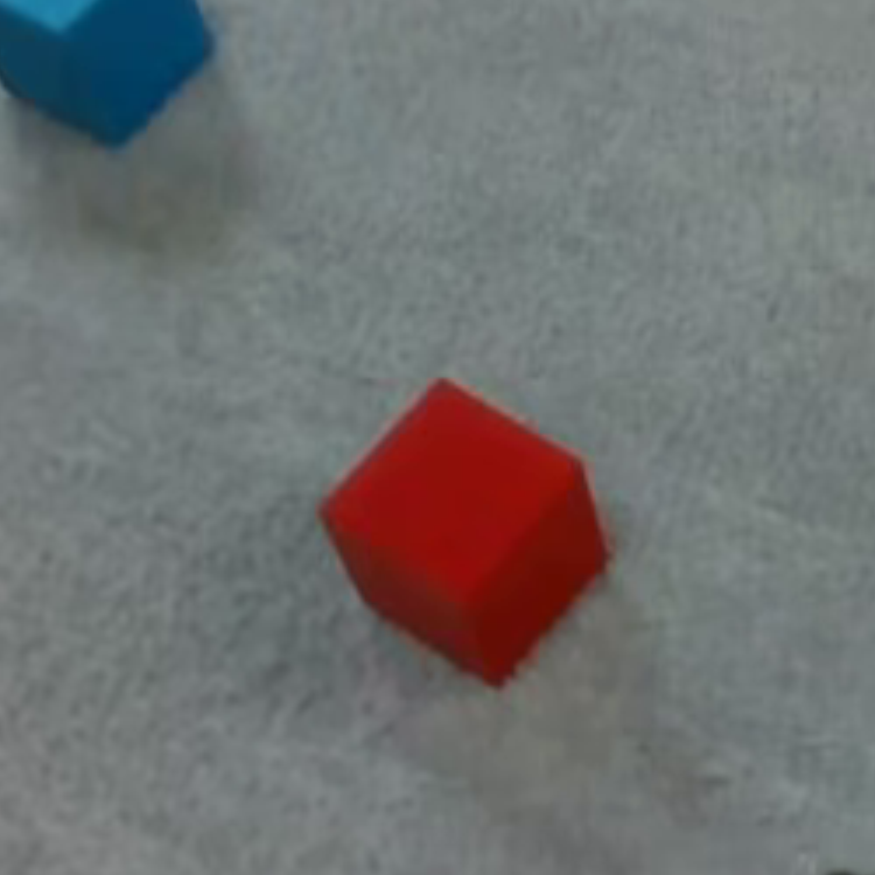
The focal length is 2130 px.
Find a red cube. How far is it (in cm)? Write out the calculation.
Pixel: (467, 530)
Endpoints: (376, 445), (564, 614)
Span in pixels = sqrt((564 - 376)**2 + (614 - 445)**2) = 253 px
Physical span ~ 5.3 cm
Distance from the camera = focal length * physical span / span in pixels = 2130 * 5.3 / 253 = 44.6 cm
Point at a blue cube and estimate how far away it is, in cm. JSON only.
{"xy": [78, 12], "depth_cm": 51.2}
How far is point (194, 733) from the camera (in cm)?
44.8
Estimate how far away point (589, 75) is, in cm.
53.7
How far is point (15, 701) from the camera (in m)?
0.458
